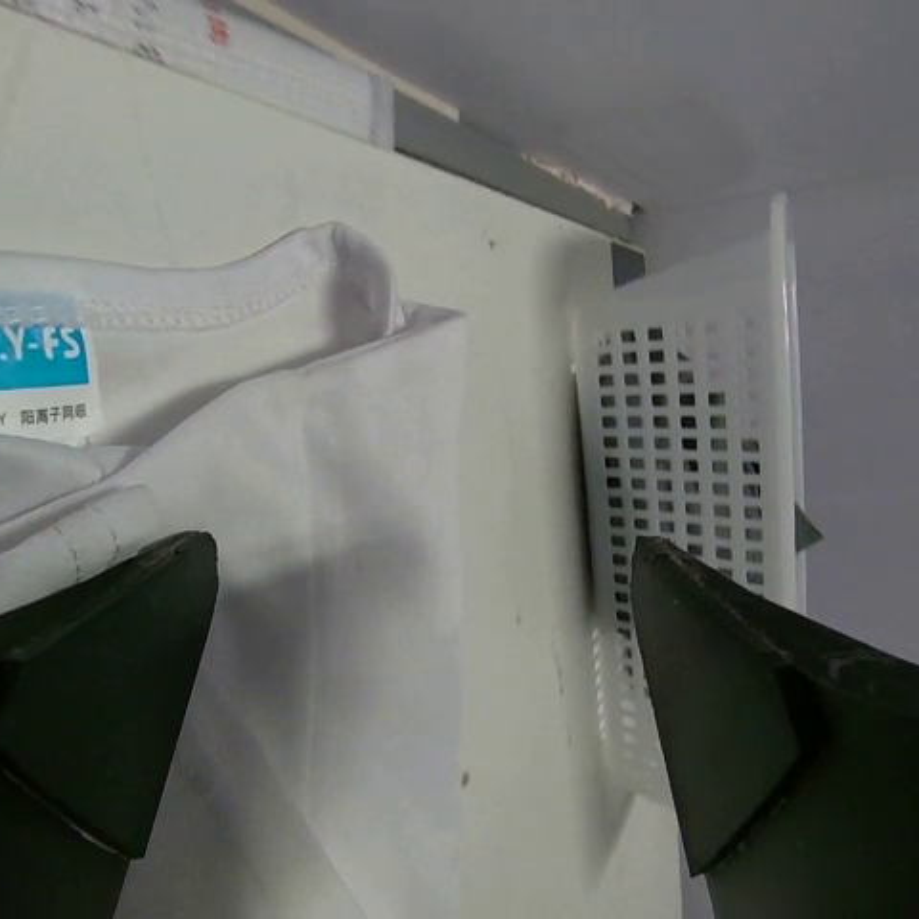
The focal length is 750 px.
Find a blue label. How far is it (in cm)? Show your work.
Position in the image: (6, 358)
Edge pixels: (21, 324), (25, 387)
Apparent size = √((25 − 21)² + (387 − 324)²) = 63 px
Real size ≈ 1.0 cm
Distance from the camera = focal length × real size ÷ apparent size = 750 × 1.0 ÷ 63 = 11.9 cm
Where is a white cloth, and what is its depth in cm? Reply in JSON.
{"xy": [282, 397], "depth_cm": 16.0}
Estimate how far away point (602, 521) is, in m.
0.395
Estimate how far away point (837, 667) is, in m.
0.081
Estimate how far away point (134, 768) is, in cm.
11.4
